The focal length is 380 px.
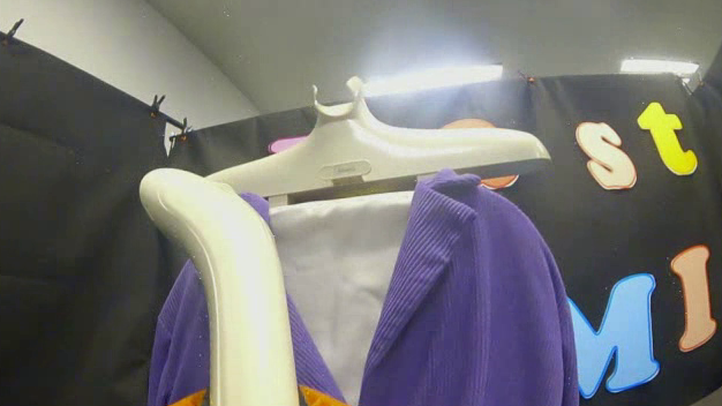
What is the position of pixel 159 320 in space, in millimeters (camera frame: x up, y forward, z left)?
(-133, 316, 192)

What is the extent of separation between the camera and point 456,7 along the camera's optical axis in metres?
2.263

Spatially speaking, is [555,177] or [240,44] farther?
[240,44]

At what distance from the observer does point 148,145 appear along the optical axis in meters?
1.058

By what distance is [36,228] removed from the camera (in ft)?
1.880

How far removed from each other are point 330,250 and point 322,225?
26 millimetres

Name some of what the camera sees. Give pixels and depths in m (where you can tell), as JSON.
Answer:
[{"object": "cream moulded hanger", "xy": [380, 148]}, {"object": "steamer", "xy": [241, 337], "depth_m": 0.109}]

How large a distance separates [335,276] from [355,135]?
16.3 cm

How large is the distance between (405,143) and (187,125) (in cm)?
118.5

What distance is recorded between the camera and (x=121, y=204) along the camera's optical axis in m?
0.862

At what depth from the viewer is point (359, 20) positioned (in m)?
2.382

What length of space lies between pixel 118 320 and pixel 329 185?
0.722 meters

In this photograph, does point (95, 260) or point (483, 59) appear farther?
point (483, 59)

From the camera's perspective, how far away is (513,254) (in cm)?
27.8

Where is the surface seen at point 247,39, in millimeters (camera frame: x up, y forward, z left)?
(1388, 2448, 742)

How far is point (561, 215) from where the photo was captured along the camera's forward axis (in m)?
0.841

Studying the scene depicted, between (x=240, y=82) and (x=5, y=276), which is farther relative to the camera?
(x=240, y=82)

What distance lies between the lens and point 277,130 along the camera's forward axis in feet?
3.634
